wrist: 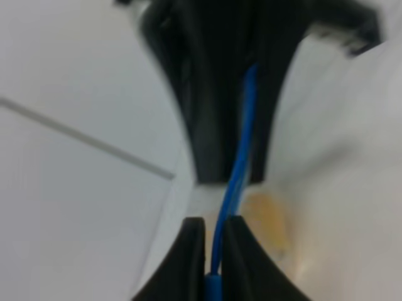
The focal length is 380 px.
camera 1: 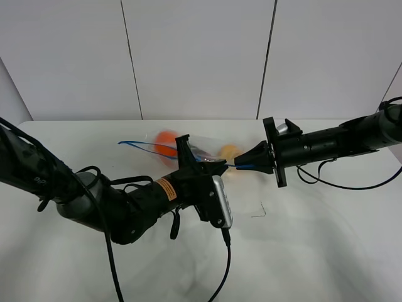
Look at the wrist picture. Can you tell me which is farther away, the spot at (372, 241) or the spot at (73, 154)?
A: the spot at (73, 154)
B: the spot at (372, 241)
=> A: the spot at (73, 154)
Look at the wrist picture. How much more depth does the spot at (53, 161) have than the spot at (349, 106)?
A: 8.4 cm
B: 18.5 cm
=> B: 18.5 cm
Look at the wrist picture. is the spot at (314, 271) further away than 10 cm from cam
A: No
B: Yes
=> B: Yes
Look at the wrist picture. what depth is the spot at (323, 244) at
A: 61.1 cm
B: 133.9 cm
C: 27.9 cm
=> C: 27.9 cm
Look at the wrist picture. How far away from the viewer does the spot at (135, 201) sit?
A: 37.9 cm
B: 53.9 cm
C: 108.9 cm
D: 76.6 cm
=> B: 53.9 cm
